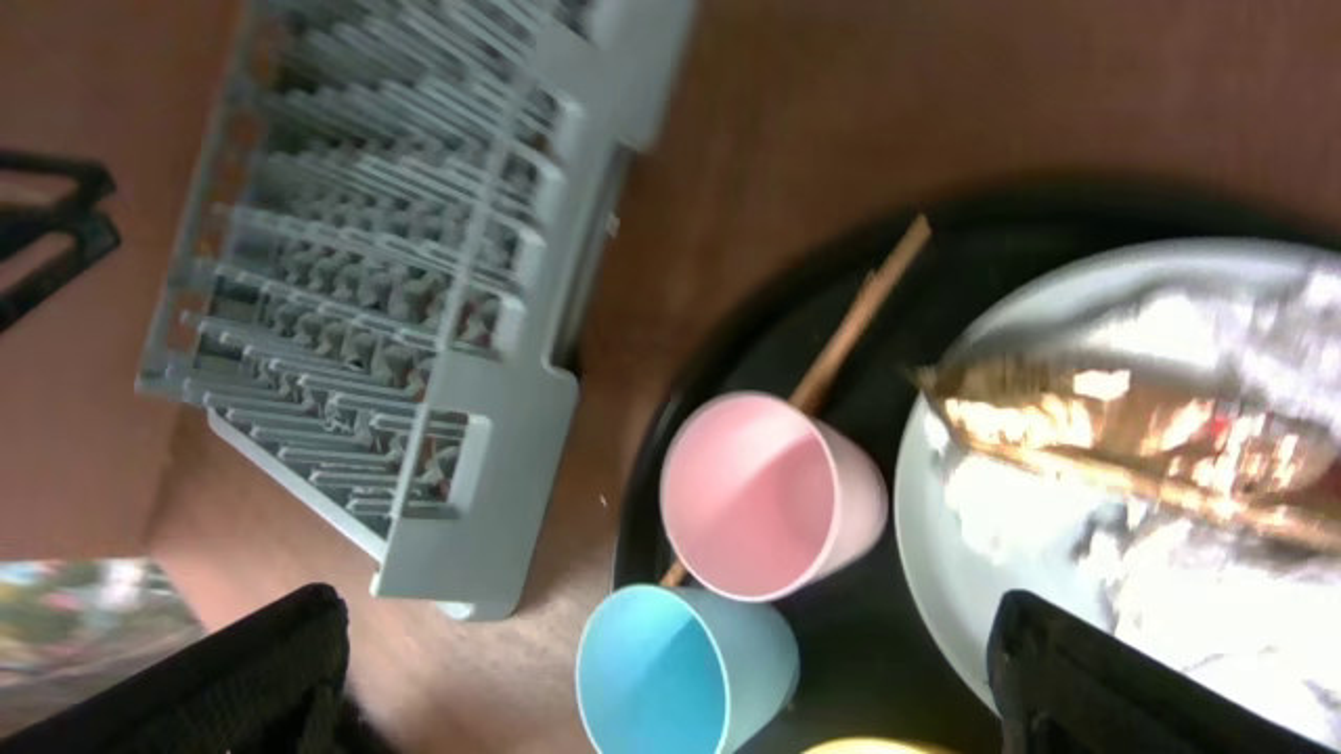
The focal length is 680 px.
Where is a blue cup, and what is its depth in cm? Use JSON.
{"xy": [686, 652], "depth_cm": 32.0}
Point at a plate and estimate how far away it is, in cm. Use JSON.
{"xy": [960, 583], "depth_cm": 27.9}
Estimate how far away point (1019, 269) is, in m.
0.29
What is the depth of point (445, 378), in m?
0.37
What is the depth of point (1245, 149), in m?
0.25
